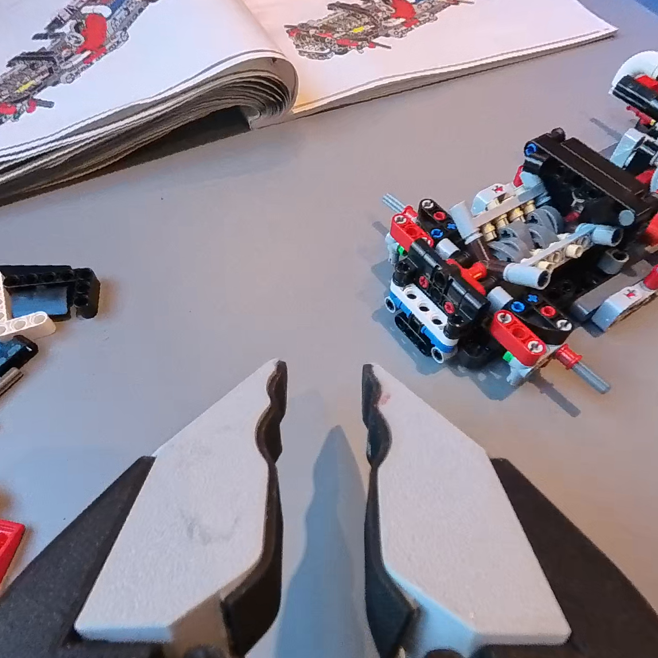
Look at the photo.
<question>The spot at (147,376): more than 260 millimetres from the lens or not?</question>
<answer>no</answer>
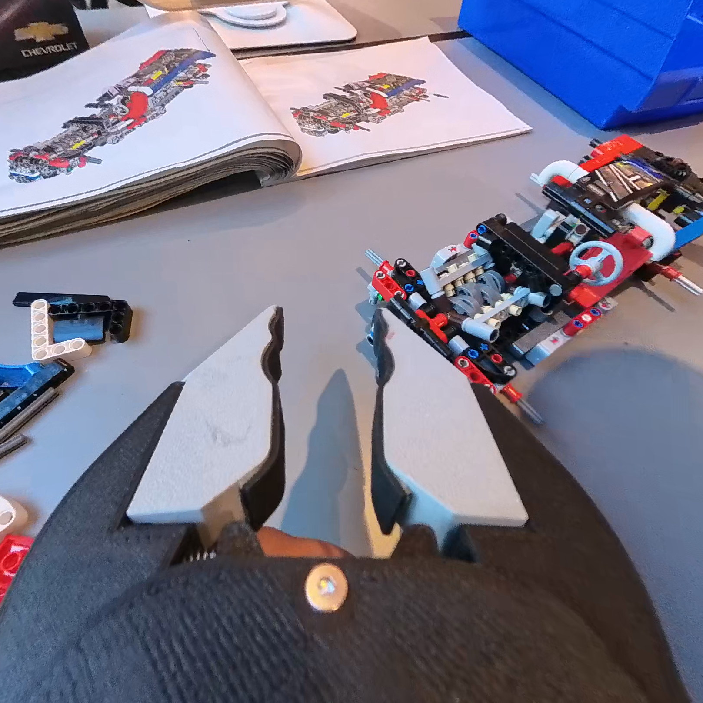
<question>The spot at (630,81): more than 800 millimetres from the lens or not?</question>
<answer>no</answer>
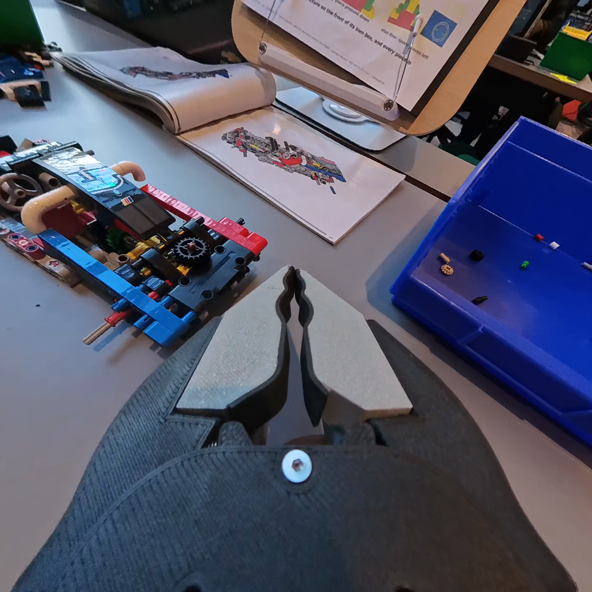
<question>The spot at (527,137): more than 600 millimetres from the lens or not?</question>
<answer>no</answer>
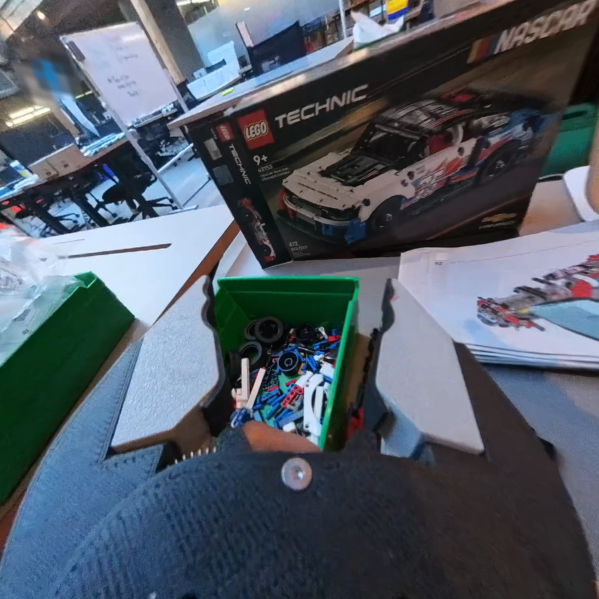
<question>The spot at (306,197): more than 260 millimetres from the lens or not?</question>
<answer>yes</answer>
